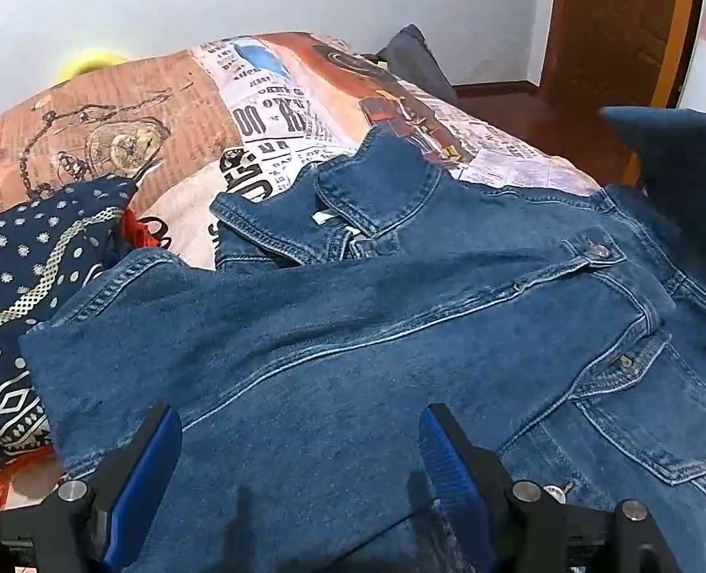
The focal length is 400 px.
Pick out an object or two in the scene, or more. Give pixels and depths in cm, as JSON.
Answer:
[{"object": "denim jacket", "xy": [365, 357], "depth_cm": 21.8}, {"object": "printed bedspread", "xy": [169, 128], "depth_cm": 47.1}]

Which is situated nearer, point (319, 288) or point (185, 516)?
point (185, 516)

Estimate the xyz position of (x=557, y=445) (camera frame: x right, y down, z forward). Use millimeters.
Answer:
(107, 78, 175)

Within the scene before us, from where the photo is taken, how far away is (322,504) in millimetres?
155

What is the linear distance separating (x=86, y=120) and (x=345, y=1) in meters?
1.21

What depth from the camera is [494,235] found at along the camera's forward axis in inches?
12.04

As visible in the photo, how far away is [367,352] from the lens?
221 mm

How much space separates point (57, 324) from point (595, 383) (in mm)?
330

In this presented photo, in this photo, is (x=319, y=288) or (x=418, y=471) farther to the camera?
(x=319, y=288)

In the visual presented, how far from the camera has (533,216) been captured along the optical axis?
32.5cm

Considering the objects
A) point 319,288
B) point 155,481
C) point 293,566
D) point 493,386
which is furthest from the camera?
point 319,288

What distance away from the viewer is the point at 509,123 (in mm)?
1688

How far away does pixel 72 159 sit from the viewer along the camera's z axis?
0.40 metres

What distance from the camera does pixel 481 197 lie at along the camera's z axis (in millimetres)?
334

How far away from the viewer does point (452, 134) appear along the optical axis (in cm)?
50.6

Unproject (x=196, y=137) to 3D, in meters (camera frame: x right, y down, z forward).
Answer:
(-0.183, -0.184, 0.434)

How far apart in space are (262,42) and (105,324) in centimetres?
58.9

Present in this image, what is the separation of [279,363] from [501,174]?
314 mm
